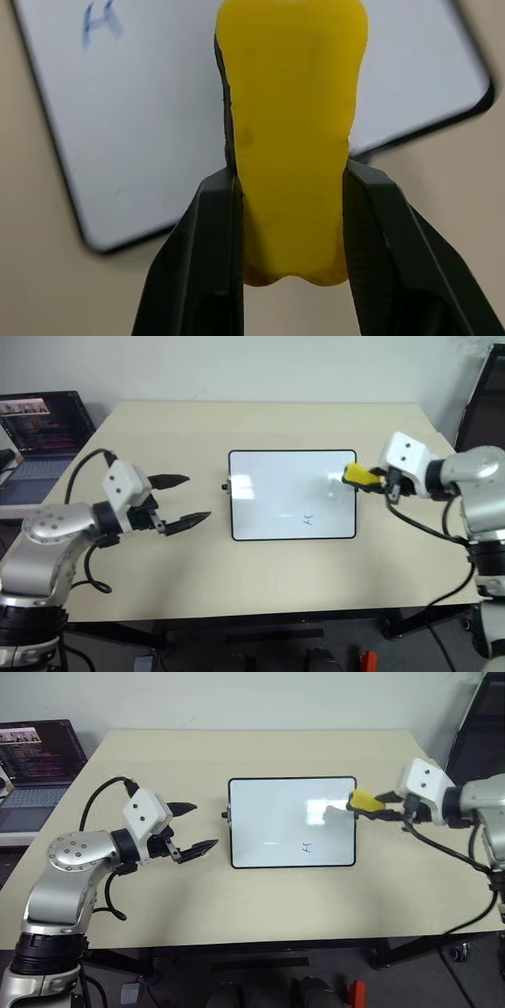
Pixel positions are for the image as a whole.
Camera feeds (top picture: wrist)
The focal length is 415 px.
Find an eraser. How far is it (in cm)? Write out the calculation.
Position in the image: (291, 132)
Edge pixels: (292, 0), (292, 275)
Size in pixels = 275 - 0 = 275 px
Physical size ≈ 6.1 cm
Depth = focal length × physical size / size in pixels = 415 × 6.1 / 275 = 9.2 cm
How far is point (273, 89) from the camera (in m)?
0.090
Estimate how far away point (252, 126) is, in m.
0.089
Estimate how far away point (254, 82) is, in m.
0.090
